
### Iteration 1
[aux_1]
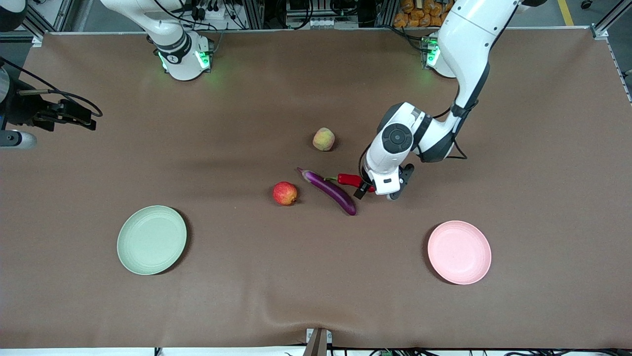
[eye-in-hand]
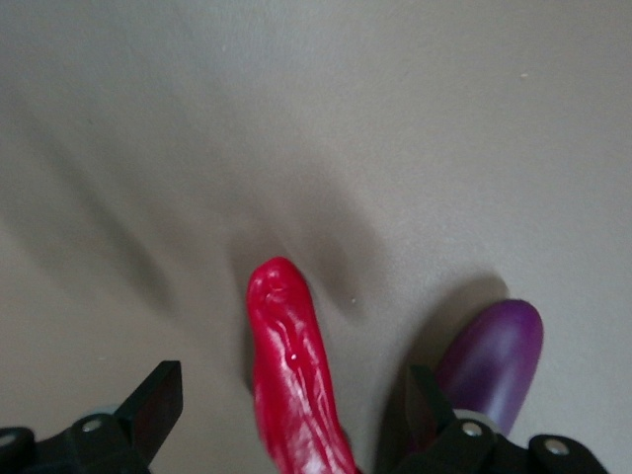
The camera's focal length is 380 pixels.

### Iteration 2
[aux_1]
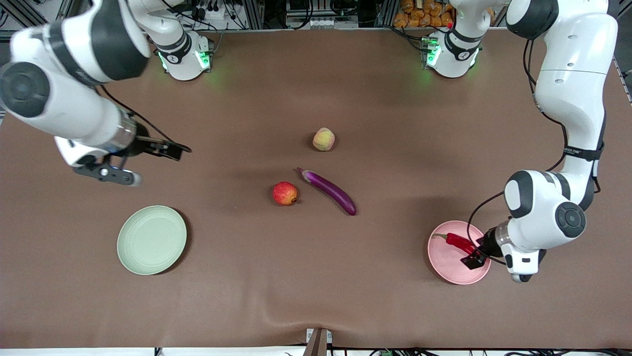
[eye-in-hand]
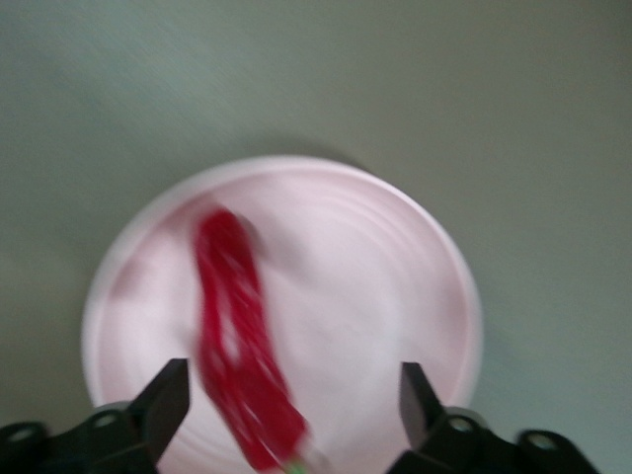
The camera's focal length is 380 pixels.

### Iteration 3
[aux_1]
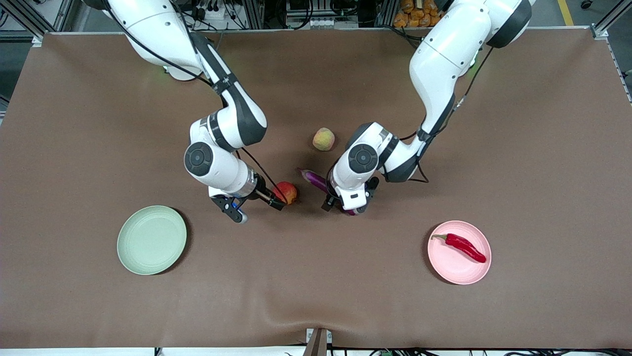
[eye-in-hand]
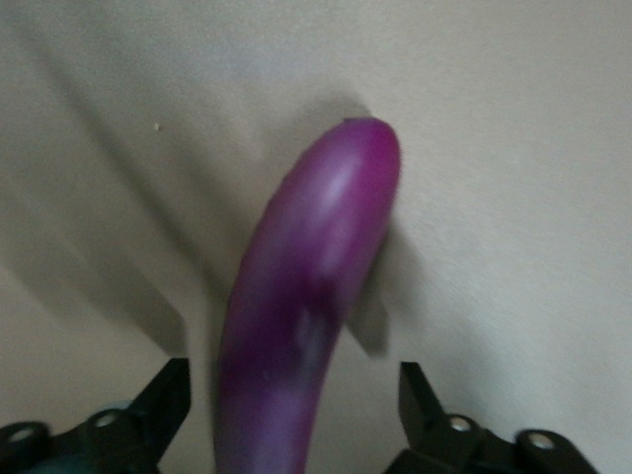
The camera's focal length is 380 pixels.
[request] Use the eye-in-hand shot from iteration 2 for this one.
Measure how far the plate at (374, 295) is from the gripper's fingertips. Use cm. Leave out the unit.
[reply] 7.0
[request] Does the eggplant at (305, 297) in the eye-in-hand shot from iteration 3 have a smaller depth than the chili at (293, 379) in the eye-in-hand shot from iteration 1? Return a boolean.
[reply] true
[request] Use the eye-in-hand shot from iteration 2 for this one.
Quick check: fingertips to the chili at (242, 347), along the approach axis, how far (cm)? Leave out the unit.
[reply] 2.2
